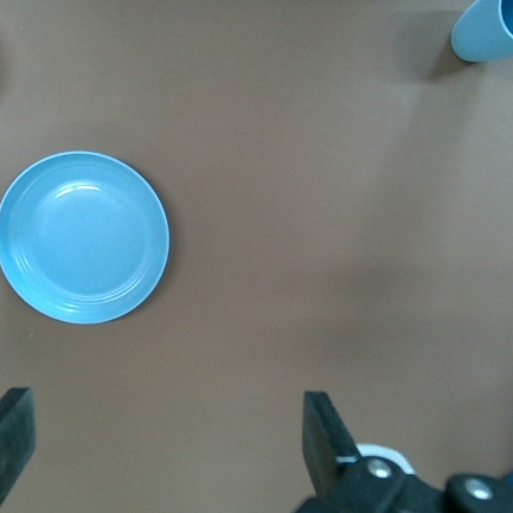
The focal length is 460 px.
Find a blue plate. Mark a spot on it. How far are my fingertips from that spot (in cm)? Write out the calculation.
Where the fingertips would meet: at (173, 402), depth ≈ 16.4 cm
Blue plate: at (79, 224), depth ≈ 53.5 cm
Forward = object depth − fingertip depth = 53.5 − 16.4 = 37.1 cm
Right of the fingertips ≈ -13.3 cm
Down from the fingertips ≈ -7.2 cm
Straight-line distance = √(forward² + right² + down²) = √(37.1² + (-13.3)² + (-7.2)²) = 40.1 cm
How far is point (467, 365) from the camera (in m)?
0.56
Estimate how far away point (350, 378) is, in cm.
56.3
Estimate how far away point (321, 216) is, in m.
0.54
